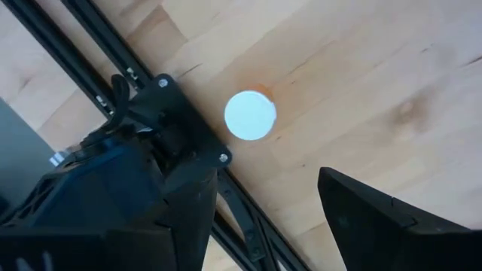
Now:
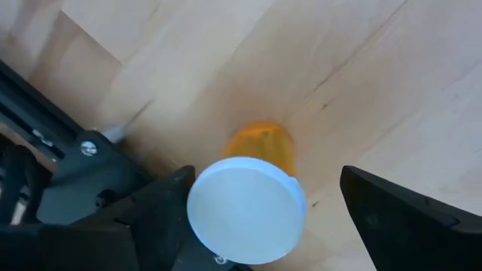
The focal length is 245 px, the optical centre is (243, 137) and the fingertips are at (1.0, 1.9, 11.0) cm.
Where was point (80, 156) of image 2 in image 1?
[155, 87]
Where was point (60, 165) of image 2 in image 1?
[141, 90]
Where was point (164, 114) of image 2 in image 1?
[204, 74]
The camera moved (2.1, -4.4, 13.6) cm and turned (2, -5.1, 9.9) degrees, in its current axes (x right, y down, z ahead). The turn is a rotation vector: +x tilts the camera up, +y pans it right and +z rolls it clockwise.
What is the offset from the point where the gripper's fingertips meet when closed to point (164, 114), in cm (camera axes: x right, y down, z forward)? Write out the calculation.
Match in image 1: (204, 74)
Lens distortion: small
Corrected for the turn = (204, 74) rotated by (-2, 5.1, -9.9) degrees = (217, 89)
Shift in x = 217 - 164 = 53 px
Pixels from centre = 217 - 243 = -26 px
Depth = (focal length × move right - pixels from centre × move ahead) / shift = (245 × 2.1 - (-26) × 13.6) / 53 = (514.5 - (-353.6)) / 53 = 868.1 / 53 = 16.4 cm
Right of the camera = (x - centre x) × depth / focal length = (164 - 243) × 16.4 / 245 = -5.3 cm
Down from the camera = (y - centre y) × depth / focal length = (114 - 137) × 16.4 / 245 = -1.5 cm
Offset = (right, down, depth) - fingertips = (-5.3, -1.5, 16.4) - (1.0, 1.9, 11.0) = (-6.3, -3.4, 5.4) cm
Between the fingers? no
